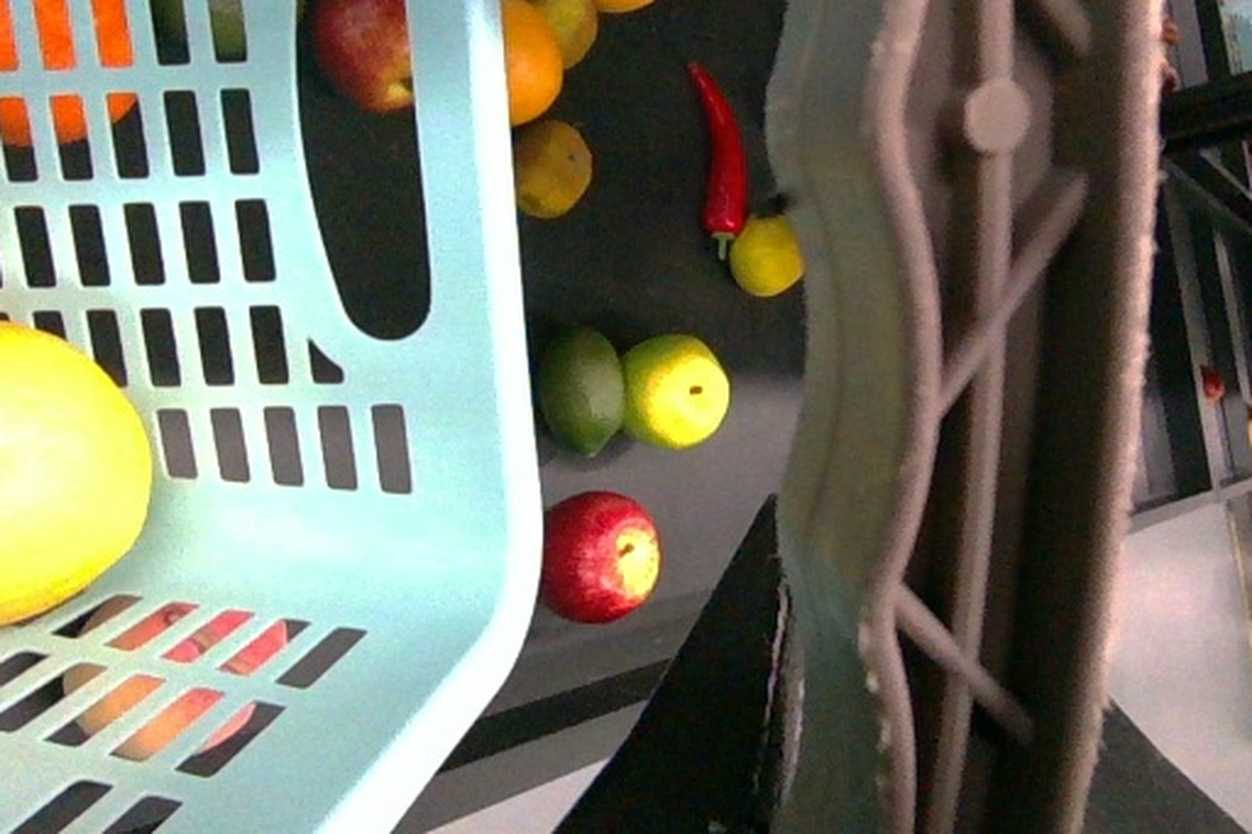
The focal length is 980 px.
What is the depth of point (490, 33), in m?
0.213
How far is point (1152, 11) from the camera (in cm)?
6.4
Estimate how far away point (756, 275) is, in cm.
76.9
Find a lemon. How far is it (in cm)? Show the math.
Pixel: (30, 465)
Edge pixels: (64, 341), (64, 600)
Size in the image = 600 − 341 = 259 px
Real size ≈ 5.8 cm
Depth = focal length × real size ÷ size in the image = 980 × 5.8 ÷ 259 = 21.9 cm
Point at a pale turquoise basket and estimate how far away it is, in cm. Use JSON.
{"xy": [463, 341], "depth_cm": 22.5}
